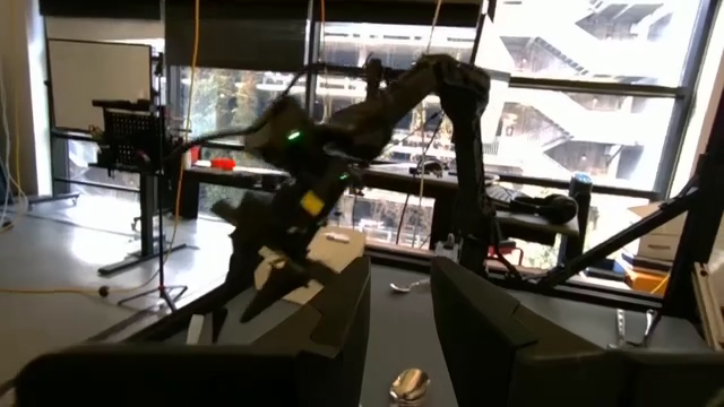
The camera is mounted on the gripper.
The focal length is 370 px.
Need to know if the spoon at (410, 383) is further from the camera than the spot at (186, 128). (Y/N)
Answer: N
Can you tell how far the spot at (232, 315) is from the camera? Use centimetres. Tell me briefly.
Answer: Its depth is about 50 cm.
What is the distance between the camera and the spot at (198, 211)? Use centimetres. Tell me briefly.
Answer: Around 368 cm.
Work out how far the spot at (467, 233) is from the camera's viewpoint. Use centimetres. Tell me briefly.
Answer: The spot at (467, 233) sits about 72 cm away.
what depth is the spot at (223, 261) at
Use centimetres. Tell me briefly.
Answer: Depth: 286 cm.
